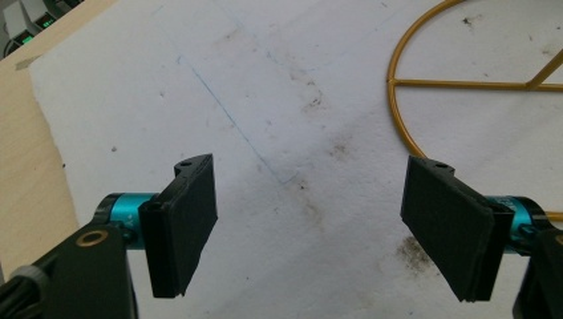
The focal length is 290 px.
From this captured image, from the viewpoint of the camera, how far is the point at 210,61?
24.0cm

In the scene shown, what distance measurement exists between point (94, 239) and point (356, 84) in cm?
18.2

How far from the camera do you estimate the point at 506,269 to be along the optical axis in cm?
14.4

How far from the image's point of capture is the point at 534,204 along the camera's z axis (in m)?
0.074

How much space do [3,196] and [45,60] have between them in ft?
0.451

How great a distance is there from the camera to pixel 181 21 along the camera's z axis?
265 mm

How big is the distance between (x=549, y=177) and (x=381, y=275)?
4.22 inches

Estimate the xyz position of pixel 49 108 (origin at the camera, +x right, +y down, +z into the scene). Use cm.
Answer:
(-21.4, -4.7, 26.4)

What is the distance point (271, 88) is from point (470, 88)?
0.439 ft

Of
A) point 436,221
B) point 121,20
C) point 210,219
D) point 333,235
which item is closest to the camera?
point 436,221

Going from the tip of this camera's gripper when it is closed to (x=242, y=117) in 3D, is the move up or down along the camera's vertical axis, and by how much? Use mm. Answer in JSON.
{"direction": "up", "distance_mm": 39}

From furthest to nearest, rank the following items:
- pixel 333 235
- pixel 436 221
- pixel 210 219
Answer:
pixel 333 235 → pixel 210 219 → pixel 436 221

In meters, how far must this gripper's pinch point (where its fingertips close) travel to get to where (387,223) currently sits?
0.081

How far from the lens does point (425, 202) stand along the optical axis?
3.58 inches

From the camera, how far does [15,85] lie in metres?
0.298

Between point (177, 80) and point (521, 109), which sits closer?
point (521, 109)

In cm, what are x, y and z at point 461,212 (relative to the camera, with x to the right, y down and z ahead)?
(4.6, 1.3, 7.4)

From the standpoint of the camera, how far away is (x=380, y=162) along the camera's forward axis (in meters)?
0.181

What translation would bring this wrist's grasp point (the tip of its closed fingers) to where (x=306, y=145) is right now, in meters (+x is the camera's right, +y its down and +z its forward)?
(0.007, -0.017, 0.082)

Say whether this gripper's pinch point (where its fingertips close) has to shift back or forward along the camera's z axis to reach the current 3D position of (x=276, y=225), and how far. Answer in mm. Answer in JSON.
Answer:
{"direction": "forward", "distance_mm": 68}

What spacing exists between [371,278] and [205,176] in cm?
11.5

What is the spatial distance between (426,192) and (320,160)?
10.3 cm

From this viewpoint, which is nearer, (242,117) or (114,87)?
(242,117)

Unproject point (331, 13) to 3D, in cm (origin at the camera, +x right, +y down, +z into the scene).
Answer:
(4.0, -11.7, 23.0)

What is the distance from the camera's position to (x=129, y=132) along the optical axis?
233 millimetres

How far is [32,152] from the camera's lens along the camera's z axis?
26.1 centimetres
